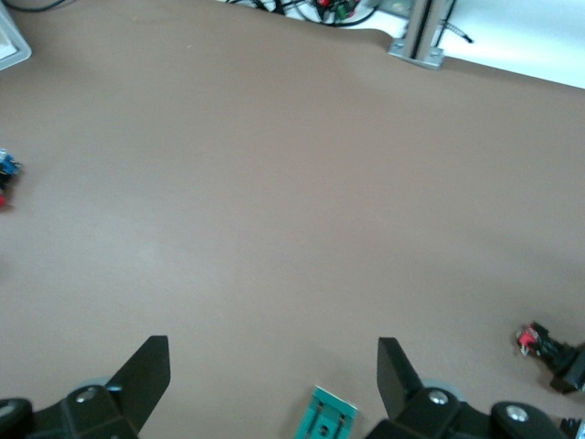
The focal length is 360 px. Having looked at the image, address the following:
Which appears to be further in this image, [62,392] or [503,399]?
[62,392]

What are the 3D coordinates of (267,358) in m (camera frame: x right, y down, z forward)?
(-0.030, 0.143, 0.374)

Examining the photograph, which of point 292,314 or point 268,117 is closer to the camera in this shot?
point 292,314

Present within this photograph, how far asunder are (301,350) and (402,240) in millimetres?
175

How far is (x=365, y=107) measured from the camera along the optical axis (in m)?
0.52

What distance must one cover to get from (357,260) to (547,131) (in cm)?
32.9

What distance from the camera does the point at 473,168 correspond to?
1.519 feet

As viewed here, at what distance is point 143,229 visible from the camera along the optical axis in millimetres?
448

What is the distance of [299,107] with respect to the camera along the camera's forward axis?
52.4cm

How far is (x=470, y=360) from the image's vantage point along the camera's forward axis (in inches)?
14.27

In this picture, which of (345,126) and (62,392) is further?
(345,126)

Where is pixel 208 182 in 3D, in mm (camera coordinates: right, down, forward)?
(-116, -55, 474)

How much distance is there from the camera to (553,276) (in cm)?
39.6

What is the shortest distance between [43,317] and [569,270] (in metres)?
0.60

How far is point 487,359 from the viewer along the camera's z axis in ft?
1.19

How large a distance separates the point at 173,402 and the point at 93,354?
0.350ft

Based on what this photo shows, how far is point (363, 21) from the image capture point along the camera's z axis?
1.973 ft

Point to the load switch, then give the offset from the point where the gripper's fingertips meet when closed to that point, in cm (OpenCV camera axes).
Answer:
[324, 416], offset (3.6, 10.6, 14.2)
